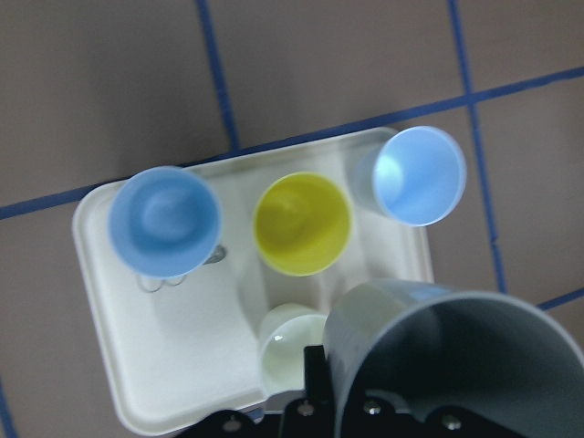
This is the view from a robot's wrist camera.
The distance between the camera and point <260, 295> comes out to 0.389 metres.
The image puts point <399, 349> at a depth of 0.196 metres.
Measured from the camera, point <25, 78> is 0.344 metres away.
distance from point <159, 418> to point <25, 78> is roughly 0.310 metres
